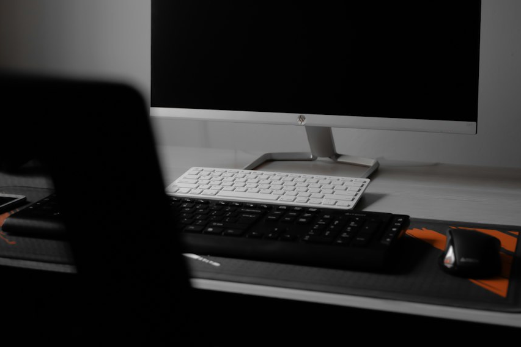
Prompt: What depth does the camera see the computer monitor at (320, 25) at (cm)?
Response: 160.0

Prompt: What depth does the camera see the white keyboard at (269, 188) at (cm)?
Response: 148.8

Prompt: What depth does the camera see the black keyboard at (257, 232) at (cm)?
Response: 127.3

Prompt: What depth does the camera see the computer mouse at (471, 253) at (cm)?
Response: 119.8

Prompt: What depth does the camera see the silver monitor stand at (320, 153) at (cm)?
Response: 174.0

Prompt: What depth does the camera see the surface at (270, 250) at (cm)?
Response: 123.7

